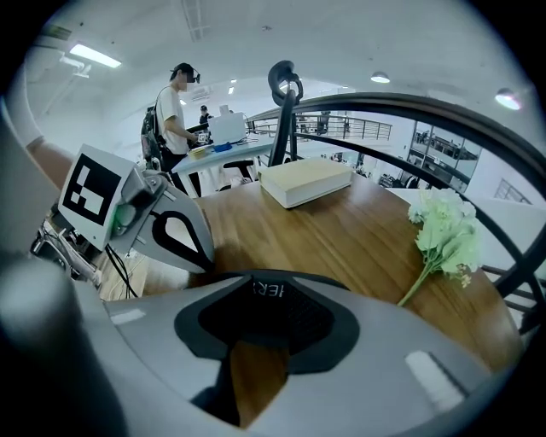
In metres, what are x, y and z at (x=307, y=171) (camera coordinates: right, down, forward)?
(0.088, -0.106, 0.299)

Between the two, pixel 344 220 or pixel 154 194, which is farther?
pixel 344 220

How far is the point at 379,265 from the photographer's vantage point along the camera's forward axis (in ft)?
0.48

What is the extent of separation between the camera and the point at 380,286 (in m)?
0.13

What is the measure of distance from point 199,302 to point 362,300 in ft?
0.33

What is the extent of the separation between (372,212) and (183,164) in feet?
3.34

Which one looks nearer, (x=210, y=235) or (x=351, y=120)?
(x=210, y=235)

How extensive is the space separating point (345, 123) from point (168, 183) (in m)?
5.29

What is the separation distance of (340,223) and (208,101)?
5.42 metres

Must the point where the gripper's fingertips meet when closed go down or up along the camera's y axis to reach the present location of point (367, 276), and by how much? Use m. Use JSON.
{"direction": "down", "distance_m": 0.030}

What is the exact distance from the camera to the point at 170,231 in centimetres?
25.9

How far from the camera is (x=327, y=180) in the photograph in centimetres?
27.2

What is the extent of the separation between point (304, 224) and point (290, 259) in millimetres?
78

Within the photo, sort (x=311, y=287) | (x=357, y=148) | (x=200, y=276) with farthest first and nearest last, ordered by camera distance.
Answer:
(x=357, y=148) → (x=200, y=276) → (x=311, y=287)

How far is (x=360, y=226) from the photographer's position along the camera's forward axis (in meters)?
0.21

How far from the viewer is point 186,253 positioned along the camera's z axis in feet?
0.46

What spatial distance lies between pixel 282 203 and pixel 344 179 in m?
0.18

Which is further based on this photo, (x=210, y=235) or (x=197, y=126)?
(x=197, y=126)

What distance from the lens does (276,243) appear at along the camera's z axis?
205 millimetres

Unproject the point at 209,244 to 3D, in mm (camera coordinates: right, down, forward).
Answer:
(-76, 37, 148)

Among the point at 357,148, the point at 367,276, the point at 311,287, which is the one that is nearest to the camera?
the point at 311,287

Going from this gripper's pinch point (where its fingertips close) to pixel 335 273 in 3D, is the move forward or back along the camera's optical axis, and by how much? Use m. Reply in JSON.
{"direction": "forward", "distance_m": 0.046}

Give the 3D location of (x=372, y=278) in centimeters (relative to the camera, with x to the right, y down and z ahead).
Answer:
(13.5, 8.6, 13.6)

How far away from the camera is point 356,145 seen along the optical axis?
474 millimetres

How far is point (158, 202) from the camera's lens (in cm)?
11.7

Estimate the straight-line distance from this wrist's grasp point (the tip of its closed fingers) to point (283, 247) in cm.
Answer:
9.4

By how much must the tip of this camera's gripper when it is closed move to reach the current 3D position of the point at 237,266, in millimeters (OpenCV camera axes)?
(-43, 24, 73)
